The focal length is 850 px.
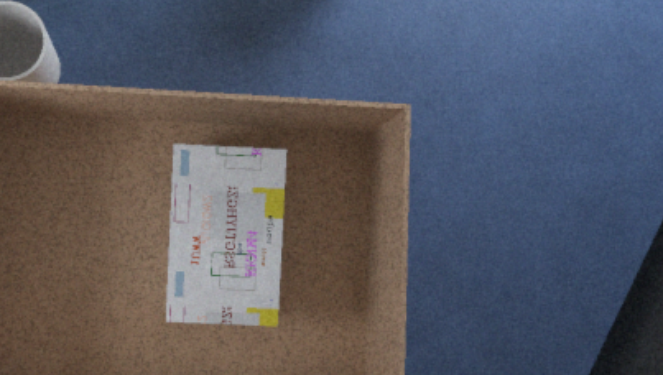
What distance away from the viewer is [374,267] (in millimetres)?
817

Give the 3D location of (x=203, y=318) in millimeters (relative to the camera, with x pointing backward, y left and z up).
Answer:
(-741, 113, -116)

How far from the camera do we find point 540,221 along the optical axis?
2.903ft

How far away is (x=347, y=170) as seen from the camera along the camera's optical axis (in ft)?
2.780

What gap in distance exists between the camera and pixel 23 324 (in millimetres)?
768

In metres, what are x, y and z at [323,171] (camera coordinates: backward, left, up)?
(-0.842, 0.009, 0.015)

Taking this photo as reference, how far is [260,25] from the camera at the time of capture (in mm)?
848

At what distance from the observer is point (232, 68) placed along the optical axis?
0.838 meters

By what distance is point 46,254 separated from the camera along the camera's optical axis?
779 millimetres

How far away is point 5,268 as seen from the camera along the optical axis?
0.770 m

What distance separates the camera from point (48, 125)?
0.792 metres

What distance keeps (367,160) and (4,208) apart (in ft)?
1.169

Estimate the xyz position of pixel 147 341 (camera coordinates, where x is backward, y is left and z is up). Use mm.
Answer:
(-789, 175, -146)
